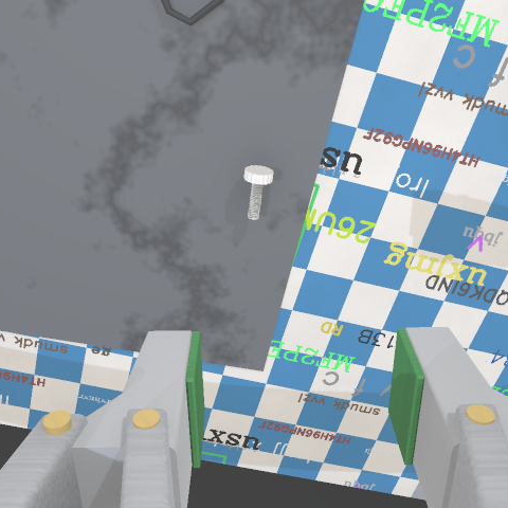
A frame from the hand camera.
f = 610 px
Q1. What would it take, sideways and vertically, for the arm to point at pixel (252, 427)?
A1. Move 8 millimeters to the left and 187 millimeters down.

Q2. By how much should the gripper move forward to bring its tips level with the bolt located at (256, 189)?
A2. About 175 millimeters.

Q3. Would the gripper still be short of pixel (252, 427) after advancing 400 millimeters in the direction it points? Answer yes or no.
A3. no

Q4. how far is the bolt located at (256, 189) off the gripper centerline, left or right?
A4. That's 7 millimeters to the left.

